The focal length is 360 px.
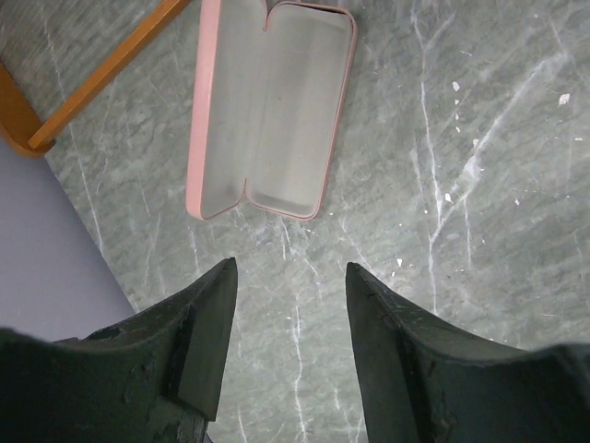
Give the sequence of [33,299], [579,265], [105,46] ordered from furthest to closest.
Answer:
[33,299], [105,46], [579,265]

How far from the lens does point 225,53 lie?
238 mm

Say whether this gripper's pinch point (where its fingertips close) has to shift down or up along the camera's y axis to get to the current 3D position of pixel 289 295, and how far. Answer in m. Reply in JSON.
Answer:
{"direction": "down", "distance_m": 0.052}

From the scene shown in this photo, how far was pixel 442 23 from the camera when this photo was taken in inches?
9.93

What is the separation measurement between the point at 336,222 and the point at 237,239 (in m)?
0.101

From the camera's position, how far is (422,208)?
0.961 ft

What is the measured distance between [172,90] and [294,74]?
11.9cm

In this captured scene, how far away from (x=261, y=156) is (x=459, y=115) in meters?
0.164

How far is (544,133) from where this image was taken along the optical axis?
0.828 feet

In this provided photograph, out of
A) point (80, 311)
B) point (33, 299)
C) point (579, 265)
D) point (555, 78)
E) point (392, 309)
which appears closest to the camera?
point (392, 309)

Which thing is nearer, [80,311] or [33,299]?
[33,299]

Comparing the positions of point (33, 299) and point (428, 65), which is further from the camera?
point (33, 299)

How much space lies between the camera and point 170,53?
32.2cm

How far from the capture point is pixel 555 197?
261mm

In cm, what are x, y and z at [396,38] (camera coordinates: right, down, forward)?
(7.6, -13.7, 26.4)

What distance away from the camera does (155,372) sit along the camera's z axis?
0.208ft

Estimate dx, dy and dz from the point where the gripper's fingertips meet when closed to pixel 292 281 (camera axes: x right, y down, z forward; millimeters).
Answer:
(-3, 37, 201)

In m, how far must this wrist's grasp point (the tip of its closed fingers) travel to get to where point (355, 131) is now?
0.177

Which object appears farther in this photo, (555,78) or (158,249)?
(158,249)

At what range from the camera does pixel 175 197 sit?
36.5 centimetres

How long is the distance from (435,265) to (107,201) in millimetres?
342

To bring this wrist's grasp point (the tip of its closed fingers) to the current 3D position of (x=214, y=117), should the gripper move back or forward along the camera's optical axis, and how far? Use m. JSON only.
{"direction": "forward", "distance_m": 0.097}

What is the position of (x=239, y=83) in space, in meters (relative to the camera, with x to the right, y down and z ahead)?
(-0.042, -0.107, 0.275)

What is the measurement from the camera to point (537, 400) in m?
0.037

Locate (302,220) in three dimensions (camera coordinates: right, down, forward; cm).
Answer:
(0.8, -0.3, 32.5)

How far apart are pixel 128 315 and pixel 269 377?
198 millimetres

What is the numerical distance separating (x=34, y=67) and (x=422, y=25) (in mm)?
378
